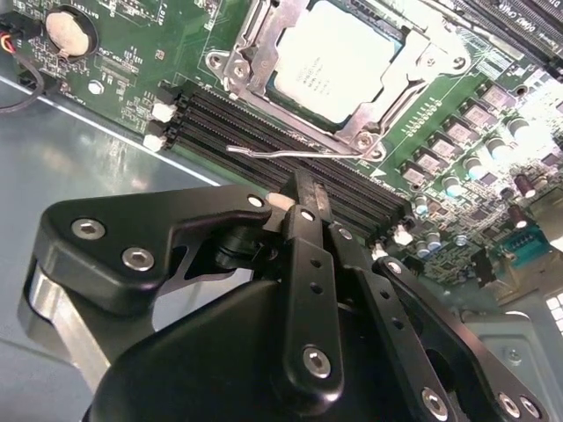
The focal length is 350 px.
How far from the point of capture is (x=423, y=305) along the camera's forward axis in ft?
0.343

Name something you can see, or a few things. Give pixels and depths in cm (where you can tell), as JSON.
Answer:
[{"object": "thin wire lever", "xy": [290, 153]}, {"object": "cpu", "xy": [338, 59], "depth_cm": 15.1}]

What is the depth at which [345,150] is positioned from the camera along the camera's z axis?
18.8 centimetres

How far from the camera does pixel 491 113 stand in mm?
164

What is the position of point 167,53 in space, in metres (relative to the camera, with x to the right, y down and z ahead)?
(-0.055, -0.076, 0.168)

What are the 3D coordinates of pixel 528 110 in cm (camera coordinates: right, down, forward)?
(11.6, -4.6, 16.1)

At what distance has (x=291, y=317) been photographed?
0.230 ft

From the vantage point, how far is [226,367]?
6.2 cm

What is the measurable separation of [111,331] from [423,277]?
0.754 ft

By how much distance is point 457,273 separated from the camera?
24.0 centimetres

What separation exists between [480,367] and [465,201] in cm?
13.5

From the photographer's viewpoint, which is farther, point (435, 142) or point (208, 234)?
point (435, 142)

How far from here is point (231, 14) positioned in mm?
152

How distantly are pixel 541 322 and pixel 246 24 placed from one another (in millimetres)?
214

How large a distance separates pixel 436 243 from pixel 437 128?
0.076 metres

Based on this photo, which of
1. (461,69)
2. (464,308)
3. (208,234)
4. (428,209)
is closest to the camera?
(208,234)

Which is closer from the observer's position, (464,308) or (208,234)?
(208,234)

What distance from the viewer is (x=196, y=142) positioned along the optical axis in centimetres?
19.7
